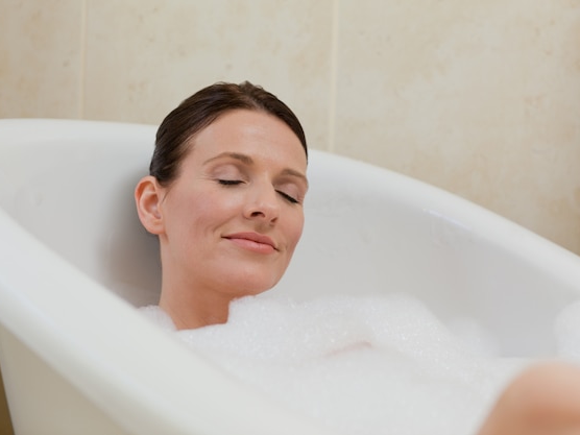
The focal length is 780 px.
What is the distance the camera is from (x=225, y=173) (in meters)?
0.99

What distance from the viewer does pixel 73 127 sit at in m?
1.09

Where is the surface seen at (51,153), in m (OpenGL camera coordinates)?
(-0.31, 0.08, -1.02)

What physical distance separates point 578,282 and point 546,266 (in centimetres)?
5

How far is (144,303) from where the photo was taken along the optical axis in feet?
3.65

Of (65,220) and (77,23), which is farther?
(77,23)

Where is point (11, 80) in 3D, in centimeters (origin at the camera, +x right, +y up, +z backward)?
(-57, 28, -160)

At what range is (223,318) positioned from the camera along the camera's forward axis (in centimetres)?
102

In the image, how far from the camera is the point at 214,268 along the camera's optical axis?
97 centimetres

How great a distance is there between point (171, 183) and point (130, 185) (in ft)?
0.40

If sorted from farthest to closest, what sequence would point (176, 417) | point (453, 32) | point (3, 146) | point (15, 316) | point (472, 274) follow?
point (453, 32)
point (472, 274)
point (3, 146)
point (15, 316)
point (176, 417)

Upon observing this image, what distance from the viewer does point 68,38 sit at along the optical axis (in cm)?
153

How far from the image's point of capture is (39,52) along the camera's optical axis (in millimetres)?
1564

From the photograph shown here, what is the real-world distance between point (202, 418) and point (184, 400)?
0.02 m

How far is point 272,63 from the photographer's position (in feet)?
4.78

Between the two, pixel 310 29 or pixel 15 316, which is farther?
pixel 310 29

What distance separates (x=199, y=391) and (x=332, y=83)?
1.04m

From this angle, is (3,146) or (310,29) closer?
(3,146)

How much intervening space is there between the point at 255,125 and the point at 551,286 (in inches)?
17.8

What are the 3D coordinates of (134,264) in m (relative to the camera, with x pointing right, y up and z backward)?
(-0.22, -0.07, -1.10)

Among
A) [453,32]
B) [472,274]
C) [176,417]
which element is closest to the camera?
[176,417]

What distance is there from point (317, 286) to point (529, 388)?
0.81 meters

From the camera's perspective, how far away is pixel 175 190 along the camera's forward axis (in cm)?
101
